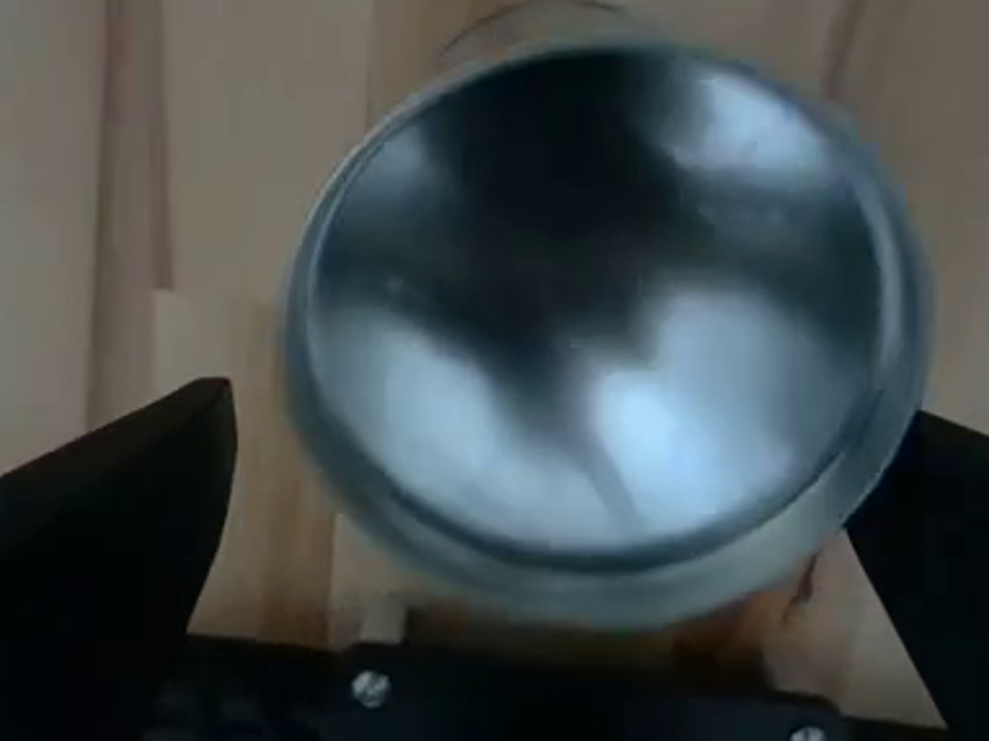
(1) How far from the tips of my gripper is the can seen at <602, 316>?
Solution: About 3.0 centimetres.
